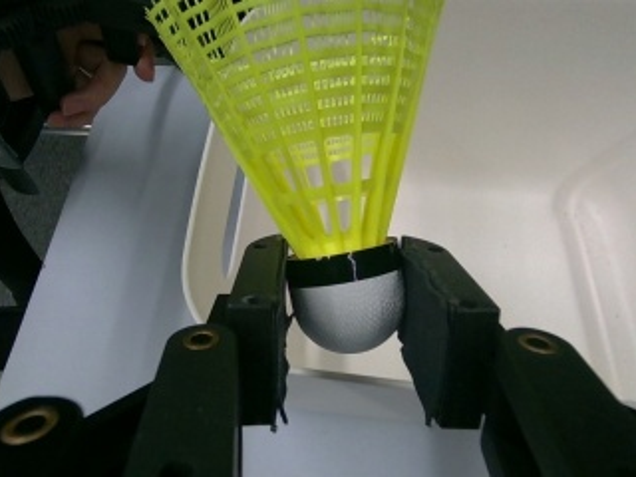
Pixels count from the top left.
Input: depth of the spot at 58,104
Output: Approx. 25.7 cm.
Input: How far away does the spot at 507,197 sit from the point where this was shot?
Output: Approx. 32.5 cm.
Input: Give me the depth of the spot at 68,346.
Output: Approx. 27.3 cm.
Input: What's the distance to the spot at 567,249 from the camera position?
Output: Approx. 30.8 cm.
Input: Measure the spot at 507,197 to the spot at 607,318, straight line.
Output: Approx. 10.2 cm.
Input: Checking: how far is the spot at 599,330 from the spot at 58,104?
Output: Approx. 36.7 cm.
Input: Find the depth of the spot at 599,330.
Output: Approx. 28.1 cm.
